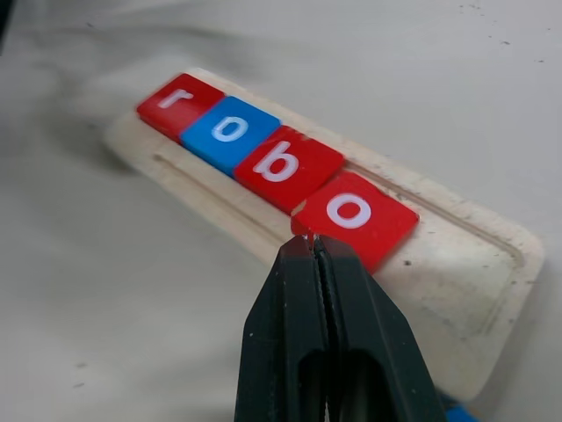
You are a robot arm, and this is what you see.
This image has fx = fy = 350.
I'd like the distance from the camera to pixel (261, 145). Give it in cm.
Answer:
13.8
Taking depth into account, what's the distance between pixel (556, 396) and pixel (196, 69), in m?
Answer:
0.190
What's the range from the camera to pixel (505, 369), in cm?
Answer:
9.6
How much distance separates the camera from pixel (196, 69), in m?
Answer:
0.179
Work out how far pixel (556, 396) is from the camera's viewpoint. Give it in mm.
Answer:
91
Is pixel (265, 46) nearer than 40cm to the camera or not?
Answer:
yes
